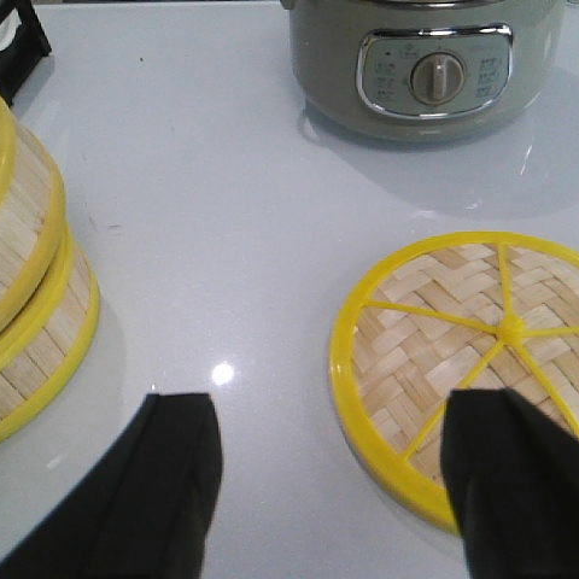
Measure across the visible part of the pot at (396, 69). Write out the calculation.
Real size ≈ 22.2 cm
Edge pixels: (293, 70), (548, 70)
Size in pixels = 548 − 293 = 255 px
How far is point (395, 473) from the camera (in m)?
0.333
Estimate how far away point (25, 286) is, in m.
0.353
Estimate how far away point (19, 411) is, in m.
0.374
